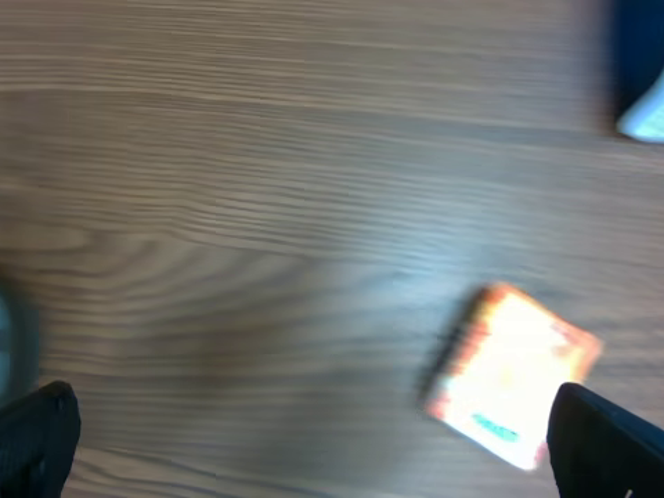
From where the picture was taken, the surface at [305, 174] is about 0.265 m away.
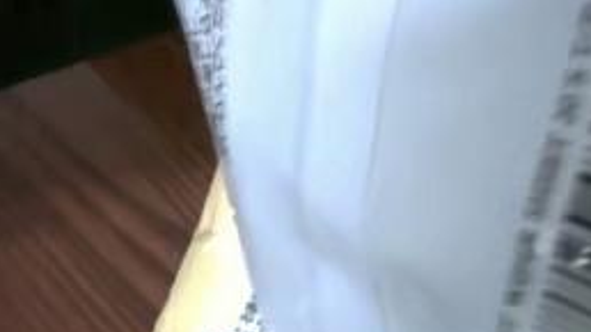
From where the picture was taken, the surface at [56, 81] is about 0.206 m away.
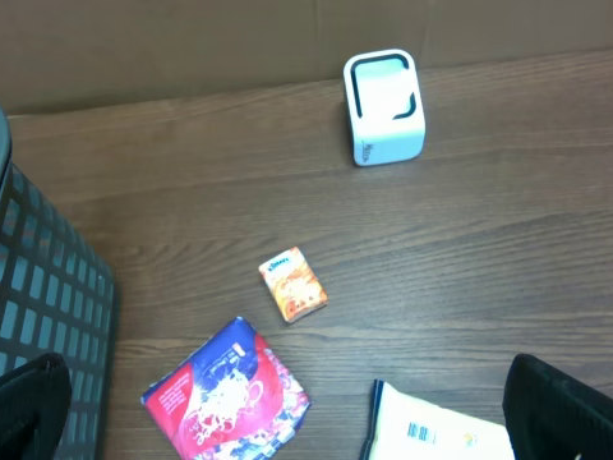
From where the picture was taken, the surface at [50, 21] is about 0.530 m away.
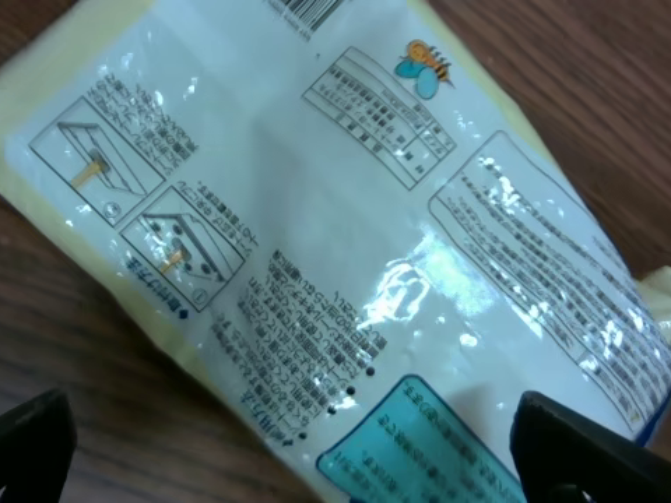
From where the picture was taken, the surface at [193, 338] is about 0.113 m away.
